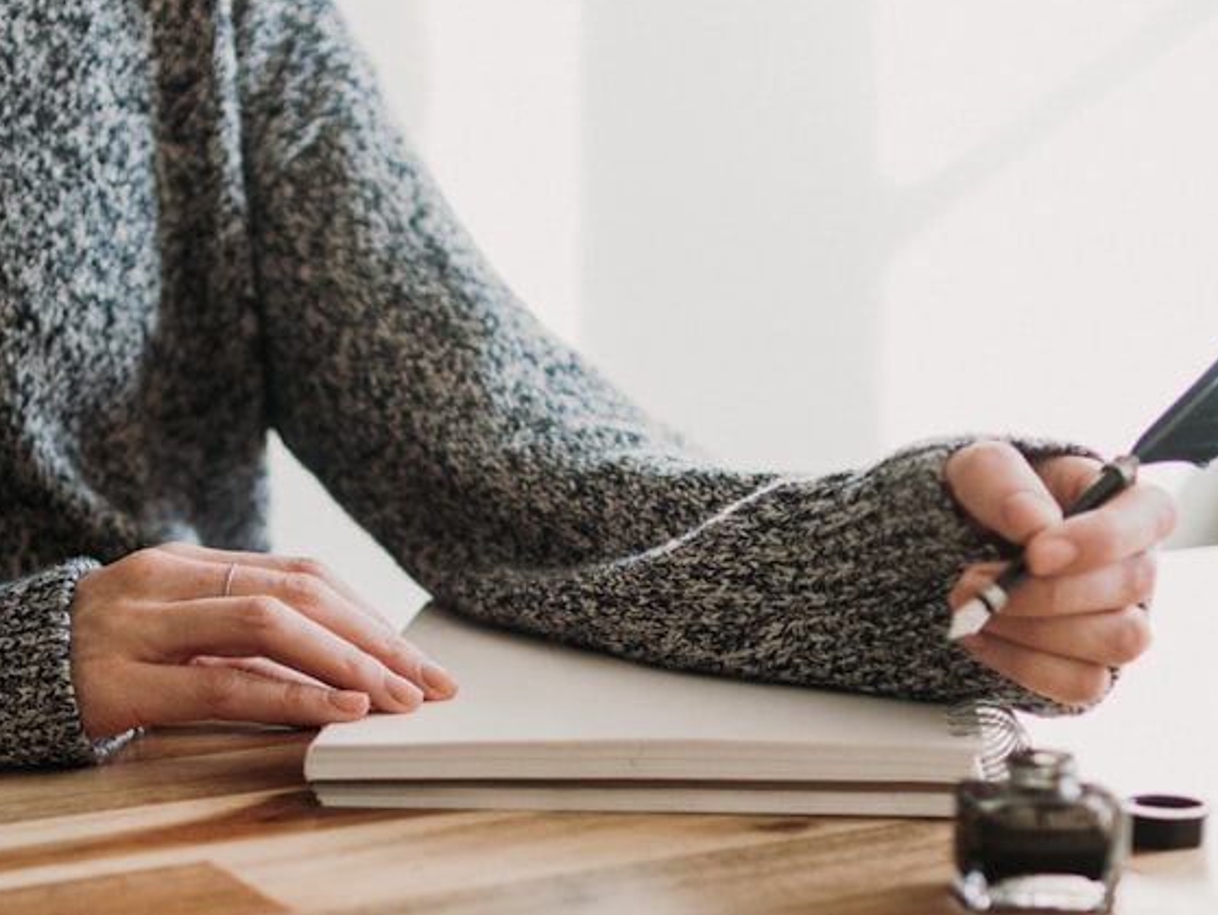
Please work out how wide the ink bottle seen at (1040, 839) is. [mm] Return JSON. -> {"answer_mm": 45}
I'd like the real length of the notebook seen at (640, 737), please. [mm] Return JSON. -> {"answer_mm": 197}
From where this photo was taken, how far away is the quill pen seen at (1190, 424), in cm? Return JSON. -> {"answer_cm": 93.3}
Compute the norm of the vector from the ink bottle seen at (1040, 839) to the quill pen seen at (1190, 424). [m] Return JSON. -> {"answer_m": 0.204}
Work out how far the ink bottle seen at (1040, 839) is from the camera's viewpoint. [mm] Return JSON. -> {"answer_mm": 790}
